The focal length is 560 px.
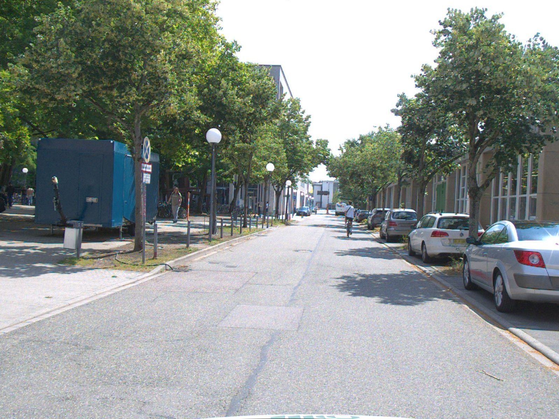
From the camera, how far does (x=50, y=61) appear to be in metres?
12.9

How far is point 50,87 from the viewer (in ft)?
42.5

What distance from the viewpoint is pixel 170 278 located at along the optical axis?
12138mm

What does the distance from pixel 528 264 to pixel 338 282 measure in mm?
4765

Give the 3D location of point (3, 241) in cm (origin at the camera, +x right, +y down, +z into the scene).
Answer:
(-780, 87, 1604)

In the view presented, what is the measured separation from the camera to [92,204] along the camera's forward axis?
17599 millimetres

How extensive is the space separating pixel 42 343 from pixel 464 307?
6.50 meters

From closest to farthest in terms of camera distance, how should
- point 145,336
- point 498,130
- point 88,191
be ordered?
point 145,336 → point 498,130 → point 88,191

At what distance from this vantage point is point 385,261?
17.6m

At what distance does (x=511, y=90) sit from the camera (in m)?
12.9

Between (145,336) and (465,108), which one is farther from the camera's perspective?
(465,108)

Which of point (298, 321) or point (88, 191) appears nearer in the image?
point (298, 321)

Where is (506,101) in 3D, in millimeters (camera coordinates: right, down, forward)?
(5205, -2376, 12888)

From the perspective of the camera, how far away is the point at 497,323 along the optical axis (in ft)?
26.7

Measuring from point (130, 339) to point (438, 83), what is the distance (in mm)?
10143

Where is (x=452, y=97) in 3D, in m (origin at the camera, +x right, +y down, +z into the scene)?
(4.10, -2.54, 13.35)

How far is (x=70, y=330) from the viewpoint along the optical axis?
682 centimetres

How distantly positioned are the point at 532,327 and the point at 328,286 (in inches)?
179

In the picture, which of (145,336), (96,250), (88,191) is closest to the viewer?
(145,336)

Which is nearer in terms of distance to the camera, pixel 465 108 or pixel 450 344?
pixel 450 344

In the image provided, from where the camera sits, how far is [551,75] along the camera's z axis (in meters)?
12.4

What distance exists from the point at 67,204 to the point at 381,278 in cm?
1021

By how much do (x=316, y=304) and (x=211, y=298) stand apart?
1799 millimetres
